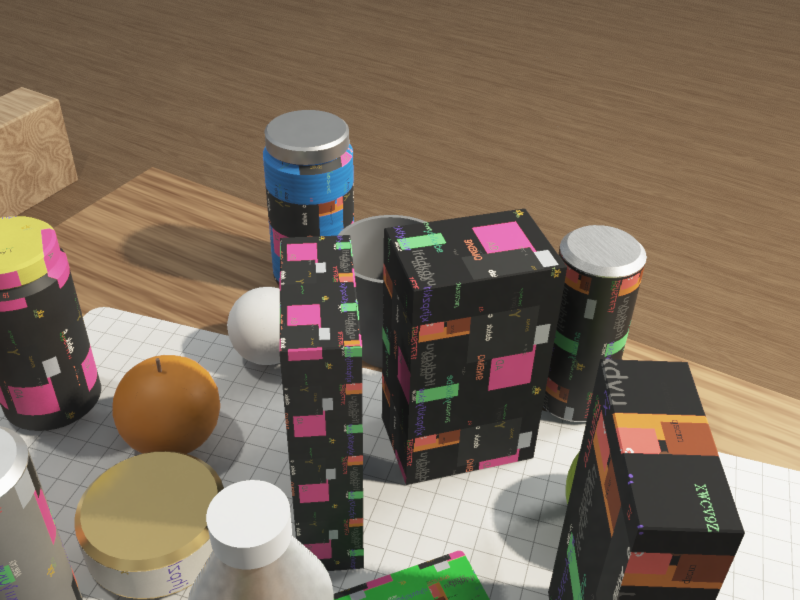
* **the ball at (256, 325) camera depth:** 0.608 metres
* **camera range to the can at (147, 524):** 0.491 metres
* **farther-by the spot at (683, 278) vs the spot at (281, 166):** 1.166 metres
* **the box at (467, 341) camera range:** 0.494 metres
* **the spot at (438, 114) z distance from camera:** 2.348 metres
